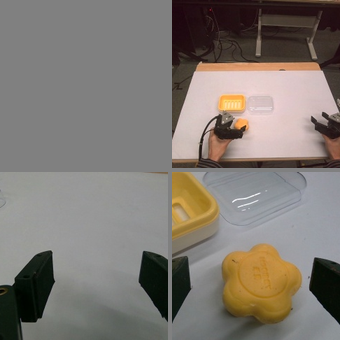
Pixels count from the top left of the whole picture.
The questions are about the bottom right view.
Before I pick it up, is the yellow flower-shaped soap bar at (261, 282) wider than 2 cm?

yes

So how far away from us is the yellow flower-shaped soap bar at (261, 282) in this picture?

10.7 cm

